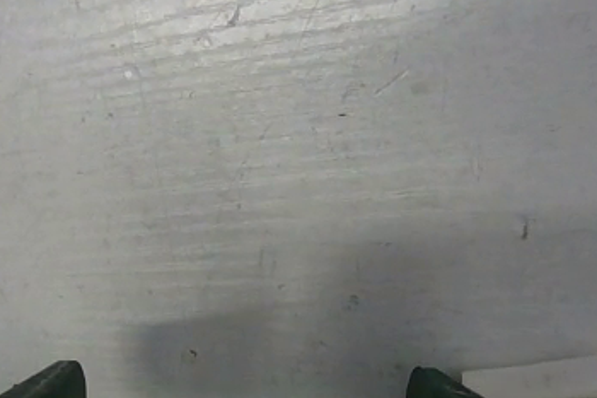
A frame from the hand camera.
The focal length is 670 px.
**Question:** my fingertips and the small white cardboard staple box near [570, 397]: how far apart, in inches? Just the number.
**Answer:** 2.7

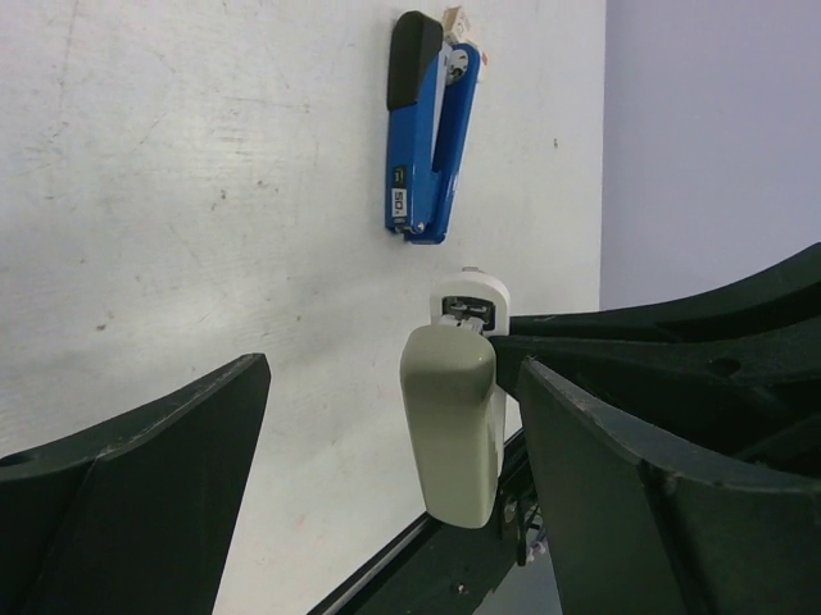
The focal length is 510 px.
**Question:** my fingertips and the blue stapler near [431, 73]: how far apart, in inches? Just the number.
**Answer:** 10.3

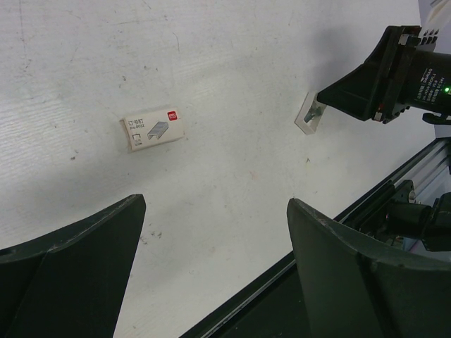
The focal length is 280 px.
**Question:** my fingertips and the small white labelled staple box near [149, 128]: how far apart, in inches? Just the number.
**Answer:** 5.2

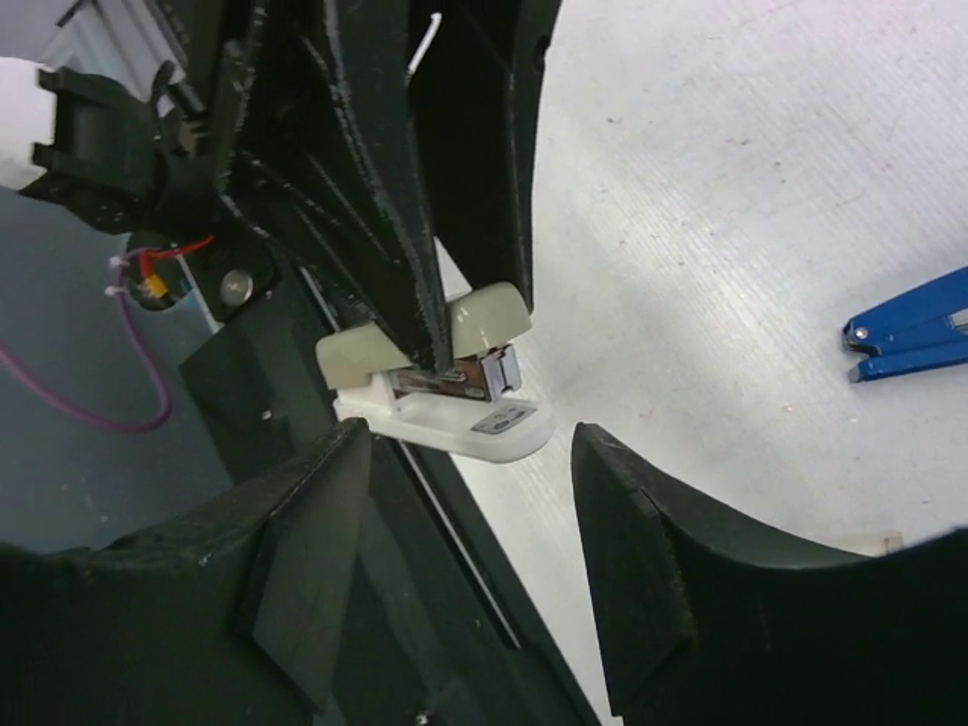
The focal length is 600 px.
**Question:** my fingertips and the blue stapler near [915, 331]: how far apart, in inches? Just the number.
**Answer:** 10.7

